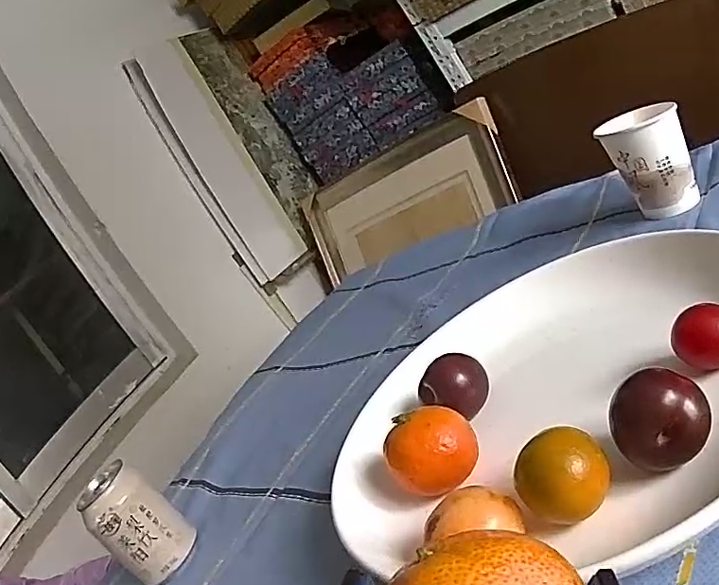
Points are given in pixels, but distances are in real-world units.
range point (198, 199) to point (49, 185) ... 1.5ft
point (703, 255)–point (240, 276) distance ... 4.9ft
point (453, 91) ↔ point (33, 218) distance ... 3.8ft
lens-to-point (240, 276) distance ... 5.5ft
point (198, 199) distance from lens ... 5.4ft
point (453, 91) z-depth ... 4.8ft
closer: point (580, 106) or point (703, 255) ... Point (703, 255)
